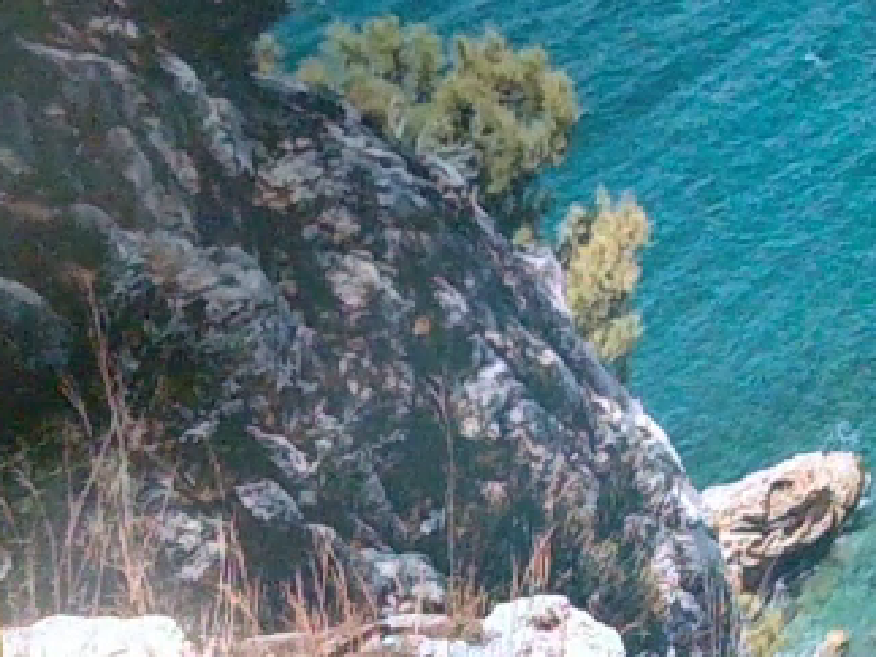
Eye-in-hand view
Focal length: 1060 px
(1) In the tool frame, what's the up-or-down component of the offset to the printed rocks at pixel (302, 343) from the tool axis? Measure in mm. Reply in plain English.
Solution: Should be 11 mm up.
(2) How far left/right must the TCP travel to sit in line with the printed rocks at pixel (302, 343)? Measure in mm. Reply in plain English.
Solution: Around 22 mm to the left.
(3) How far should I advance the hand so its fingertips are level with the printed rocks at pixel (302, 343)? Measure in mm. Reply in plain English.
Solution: About 27 mm along the axis.
